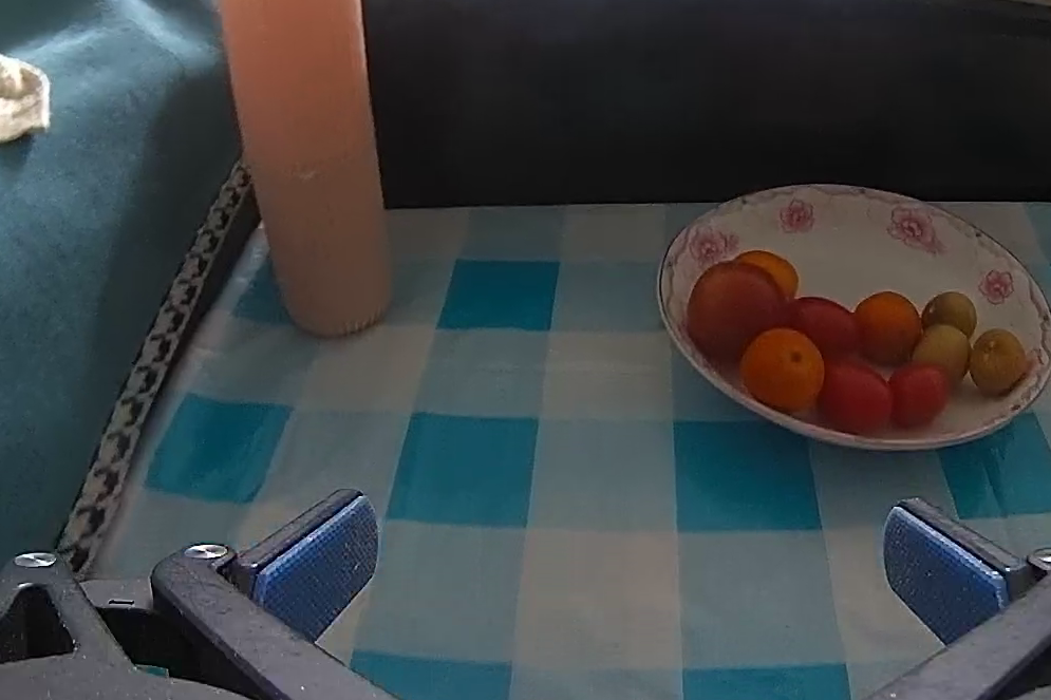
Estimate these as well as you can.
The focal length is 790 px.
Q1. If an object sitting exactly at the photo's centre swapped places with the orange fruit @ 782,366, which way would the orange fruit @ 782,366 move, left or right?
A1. left

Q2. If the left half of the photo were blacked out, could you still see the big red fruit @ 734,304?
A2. yes

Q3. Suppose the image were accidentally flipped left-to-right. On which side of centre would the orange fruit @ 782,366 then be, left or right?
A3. left

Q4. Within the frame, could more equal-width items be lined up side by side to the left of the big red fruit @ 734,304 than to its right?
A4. yes

